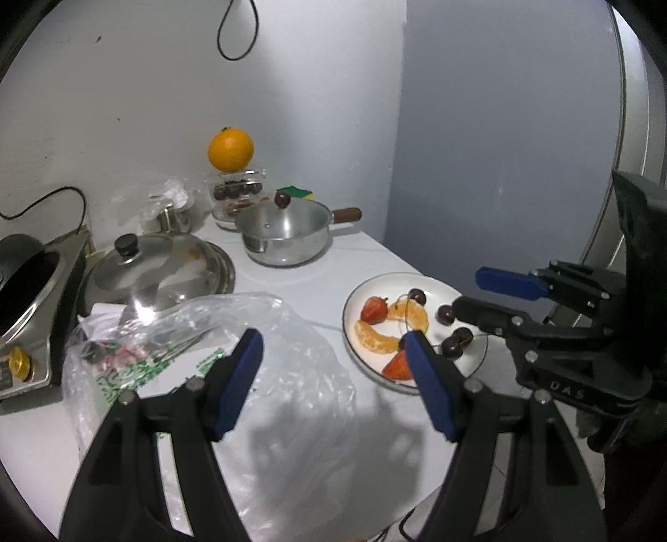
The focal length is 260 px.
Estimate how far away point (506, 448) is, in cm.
17.3
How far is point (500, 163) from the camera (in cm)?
36.1
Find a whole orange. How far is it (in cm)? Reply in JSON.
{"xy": [232, 147], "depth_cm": 41.3}
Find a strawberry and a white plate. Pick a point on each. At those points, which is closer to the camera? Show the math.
Strawberry: at (374, 313), depth ≈ 30.0 cm
White plate: at (392, 284), depth ≈ 35.6 cm
Compare the depths: 30.0 < 35.6
Closer: strawberry
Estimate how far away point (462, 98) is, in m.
0.363
